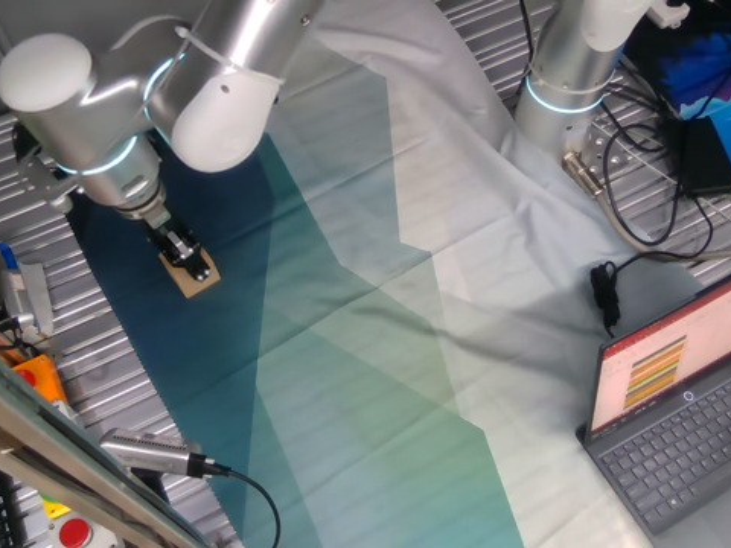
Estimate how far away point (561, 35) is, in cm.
97.6
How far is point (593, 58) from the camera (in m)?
0.985
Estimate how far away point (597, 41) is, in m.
0.955
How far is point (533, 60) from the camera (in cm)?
105.4
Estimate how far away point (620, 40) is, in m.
0.978
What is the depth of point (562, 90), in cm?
104.5
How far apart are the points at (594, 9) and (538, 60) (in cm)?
15.4
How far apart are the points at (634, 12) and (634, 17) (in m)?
0.013
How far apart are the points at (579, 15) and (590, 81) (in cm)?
12.9
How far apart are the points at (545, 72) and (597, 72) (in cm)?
7.3
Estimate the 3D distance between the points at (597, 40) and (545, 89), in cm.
12.2
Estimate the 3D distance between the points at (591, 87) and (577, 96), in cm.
2.3
